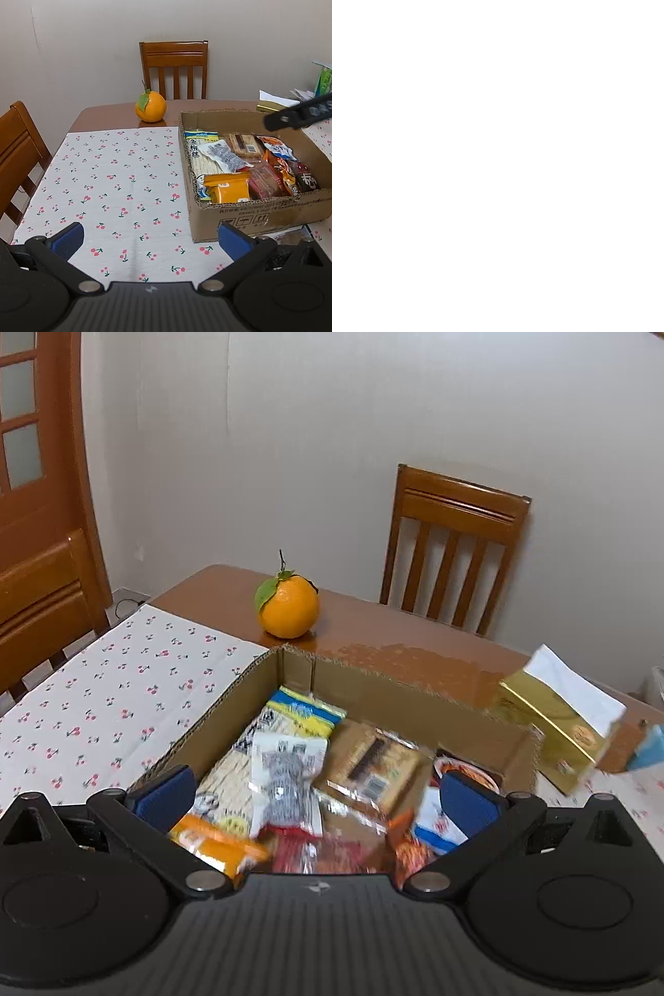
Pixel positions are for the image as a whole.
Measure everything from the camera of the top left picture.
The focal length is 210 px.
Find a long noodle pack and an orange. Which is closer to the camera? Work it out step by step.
Long noodle pack: pixel (203, 160), depth ≈ 34.6 cm
Orange: pixel (150, 109), depth ≈ 48.8 cm
Comparison: 34.6 < 48.8
Answer: long noodle pack
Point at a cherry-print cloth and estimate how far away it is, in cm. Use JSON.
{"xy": [111, 183], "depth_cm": 36.8}
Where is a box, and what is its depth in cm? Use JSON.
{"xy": [260, 219], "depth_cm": 23.5}
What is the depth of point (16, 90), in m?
1.200
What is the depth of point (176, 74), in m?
1.107
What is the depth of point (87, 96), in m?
1.265
